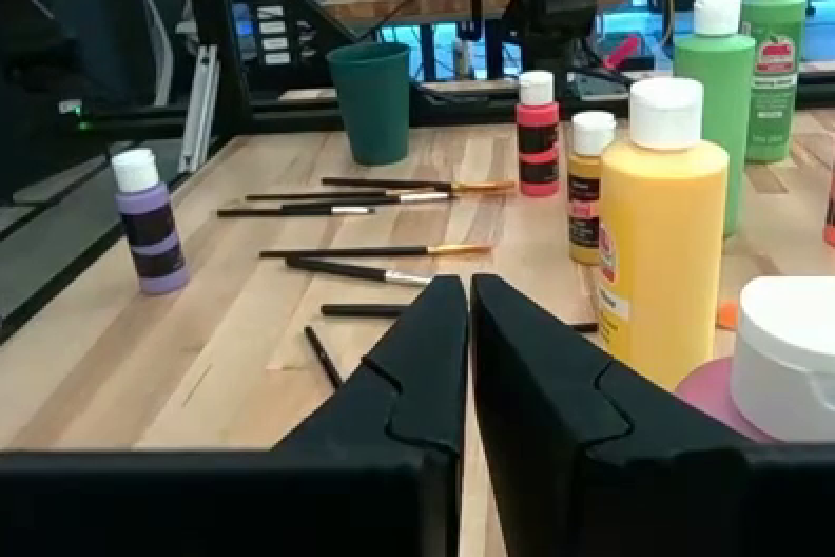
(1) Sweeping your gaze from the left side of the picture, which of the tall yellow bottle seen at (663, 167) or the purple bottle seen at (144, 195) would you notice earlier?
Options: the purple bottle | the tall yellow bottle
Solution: the purple bottle
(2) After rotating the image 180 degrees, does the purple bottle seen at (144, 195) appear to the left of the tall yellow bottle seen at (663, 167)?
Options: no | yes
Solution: no
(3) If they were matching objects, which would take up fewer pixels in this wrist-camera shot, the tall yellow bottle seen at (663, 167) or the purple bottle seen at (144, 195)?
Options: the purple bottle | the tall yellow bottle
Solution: the purple bottle
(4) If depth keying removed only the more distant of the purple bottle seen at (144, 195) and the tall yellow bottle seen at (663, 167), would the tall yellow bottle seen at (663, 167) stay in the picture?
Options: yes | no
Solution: yes
